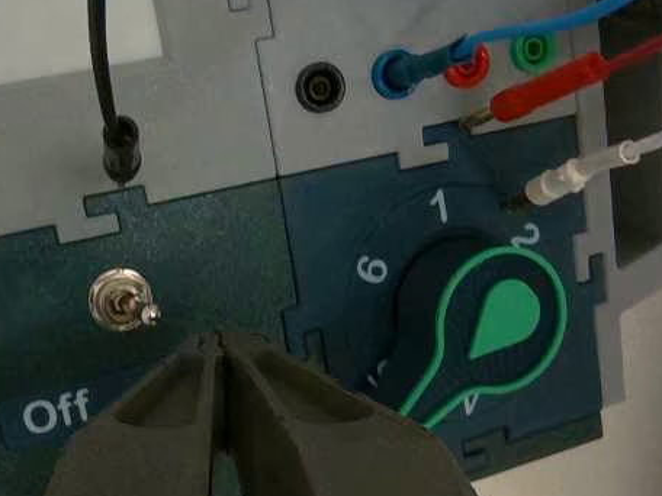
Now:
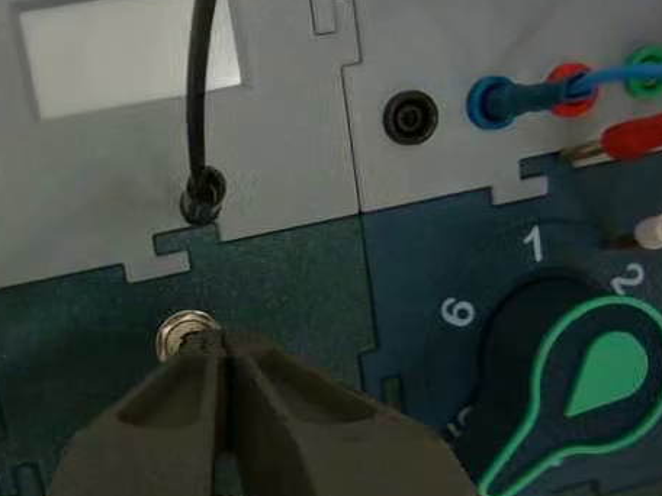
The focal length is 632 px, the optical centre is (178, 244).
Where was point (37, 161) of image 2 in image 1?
out of view
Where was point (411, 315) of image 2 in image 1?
[329, 273]
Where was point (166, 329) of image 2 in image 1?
[97, 287]
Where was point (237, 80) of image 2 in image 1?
[159, 53]
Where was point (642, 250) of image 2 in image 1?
[533, 207]
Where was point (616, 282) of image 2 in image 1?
[515, 240]
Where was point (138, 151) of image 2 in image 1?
[67, 118]
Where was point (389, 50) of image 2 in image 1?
[299, 25]
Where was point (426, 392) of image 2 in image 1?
[346, 345]
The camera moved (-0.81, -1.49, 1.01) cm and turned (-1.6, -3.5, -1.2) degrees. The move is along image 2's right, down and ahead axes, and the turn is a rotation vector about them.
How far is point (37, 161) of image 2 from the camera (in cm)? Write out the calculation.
In image 1: out of view, so can't triangulate
Estimated depth: about 14.6 cm
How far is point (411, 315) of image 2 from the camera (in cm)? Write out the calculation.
In image 1: (329, 273)
Lens distortion: small
Without the rotation = (329, 273) rotated by (1.6, 3.5, 1.2) degrees = (370, 259)
Shift in y = 259 - 315 = -56 px
Pixels from centre = 259 - 244 = 15 px
Depth = (focal length * move down - pixels from centre * move ahead) / shift = (632 * (-1.49) - 15 * 1.01) / (-56) = (-941.68 - 15.15) / (-56) = -956.83 / (-56) = 17.1 cm
